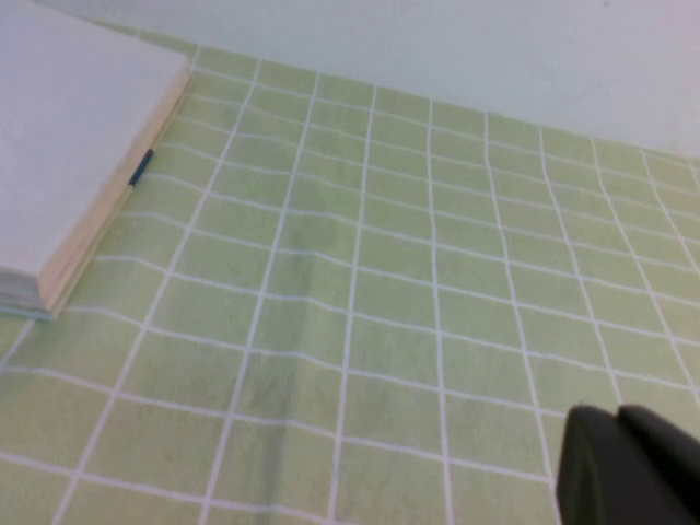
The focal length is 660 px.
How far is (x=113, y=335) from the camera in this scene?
0.30 meters

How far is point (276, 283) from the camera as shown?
1.155 ft

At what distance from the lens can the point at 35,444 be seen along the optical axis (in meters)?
0.25

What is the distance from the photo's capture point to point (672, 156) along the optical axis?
0.61 metres

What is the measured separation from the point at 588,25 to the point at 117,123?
1.258 ft

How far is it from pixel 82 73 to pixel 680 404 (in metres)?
0.40

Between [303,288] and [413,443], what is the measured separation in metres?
0.10

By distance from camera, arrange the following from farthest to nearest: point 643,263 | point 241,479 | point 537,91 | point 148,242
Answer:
point 537,91, point 643,263, point 148,242, point 241,479

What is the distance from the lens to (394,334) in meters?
0.34

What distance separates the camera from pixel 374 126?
524 mm

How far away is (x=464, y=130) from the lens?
1.821 ft

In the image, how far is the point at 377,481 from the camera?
274 millimetres

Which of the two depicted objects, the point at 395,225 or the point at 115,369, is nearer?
the point at 115,369

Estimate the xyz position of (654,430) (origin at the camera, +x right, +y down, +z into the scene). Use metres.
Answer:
(0.047, 0.024, 0.104)

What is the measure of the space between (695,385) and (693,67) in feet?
1.06

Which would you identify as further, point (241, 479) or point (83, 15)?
point (83, 15)

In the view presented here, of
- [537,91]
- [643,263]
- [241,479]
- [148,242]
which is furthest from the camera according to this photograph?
[537,91]

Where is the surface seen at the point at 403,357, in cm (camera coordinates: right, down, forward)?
(2.8, 4.0, 33.3)

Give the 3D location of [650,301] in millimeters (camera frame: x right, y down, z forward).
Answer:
(190, 15, 421)

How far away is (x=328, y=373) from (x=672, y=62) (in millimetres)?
440

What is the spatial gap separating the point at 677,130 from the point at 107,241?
50.8 cm

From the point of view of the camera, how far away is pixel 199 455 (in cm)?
26.4
